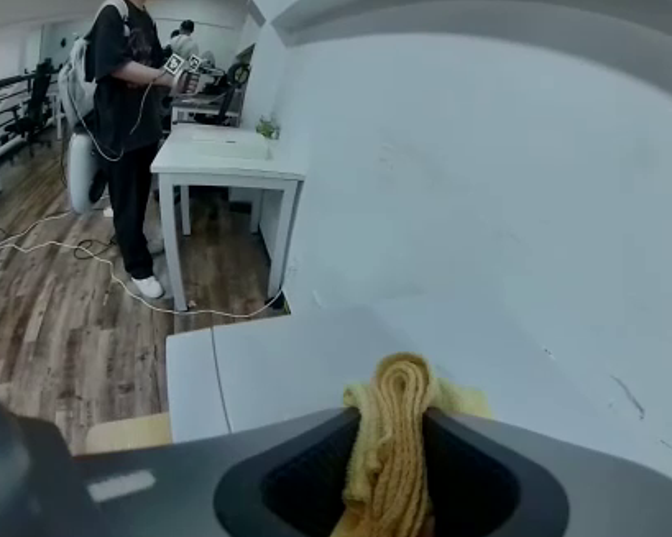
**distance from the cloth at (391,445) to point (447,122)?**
54.3 cm

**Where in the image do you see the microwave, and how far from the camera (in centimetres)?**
I can't find the microwave in this picture.

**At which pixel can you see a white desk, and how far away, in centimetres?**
(224,160), 101.1 cm

